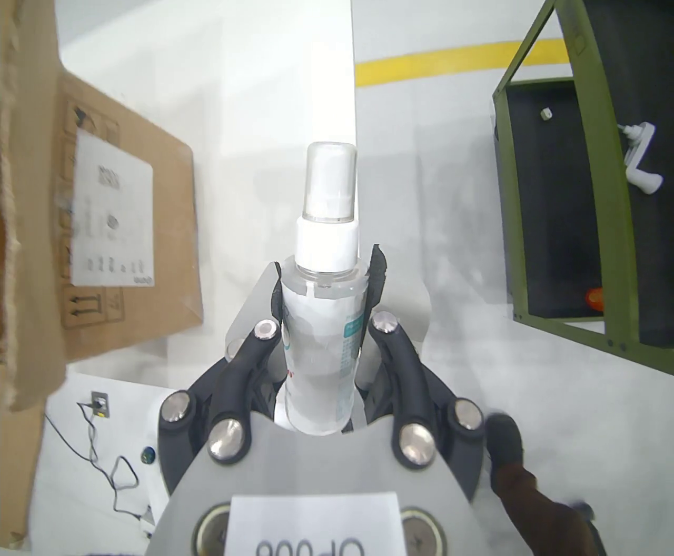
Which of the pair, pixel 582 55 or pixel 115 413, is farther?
pixel 115 413

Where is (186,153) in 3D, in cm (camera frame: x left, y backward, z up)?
(18.0, -31.0, 14.2)

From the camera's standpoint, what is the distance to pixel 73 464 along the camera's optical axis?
3.781 ft

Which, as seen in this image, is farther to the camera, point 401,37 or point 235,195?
point 401,37

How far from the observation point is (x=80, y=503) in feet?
3.762

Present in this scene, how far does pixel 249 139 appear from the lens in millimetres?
307

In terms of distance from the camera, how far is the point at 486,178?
0.804m

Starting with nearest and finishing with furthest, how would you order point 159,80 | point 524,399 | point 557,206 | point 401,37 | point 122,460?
point 159,80 < point 557,206 < point 524,399 < point 401,37 < point 122,460

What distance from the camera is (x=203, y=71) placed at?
32.4 cm

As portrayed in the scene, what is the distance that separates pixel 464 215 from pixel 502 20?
70.9 centimetres

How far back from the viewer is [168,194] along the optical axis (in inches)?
11.01

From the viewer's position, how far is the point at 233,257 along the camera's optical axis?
309 millimetres

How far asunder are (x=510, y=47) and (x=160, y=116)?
3.614ft

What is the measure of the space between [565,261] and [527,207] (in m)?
0.180

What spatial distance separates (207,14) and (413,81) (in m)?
0.762

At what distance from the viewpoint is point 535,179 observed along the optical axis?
2.200 feet

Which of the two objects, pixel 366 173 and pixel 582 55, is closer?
pixel 582 55

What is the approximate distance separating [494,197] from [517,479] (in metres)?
0.845

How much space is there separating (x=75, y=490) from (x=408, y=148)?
7.490ft

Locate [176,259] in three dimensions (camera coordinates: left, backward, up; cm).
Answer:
(17.6, -28.6, 0.8)

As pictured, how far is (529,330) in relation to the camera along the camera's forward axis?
2.523ft

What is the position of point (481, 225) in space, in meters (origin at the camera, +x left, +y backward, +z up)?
(-0.491, -0.807, 0.136)

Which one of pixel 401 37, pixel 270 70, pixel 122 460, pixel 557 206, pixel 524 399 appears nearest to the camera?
pixel 270 70
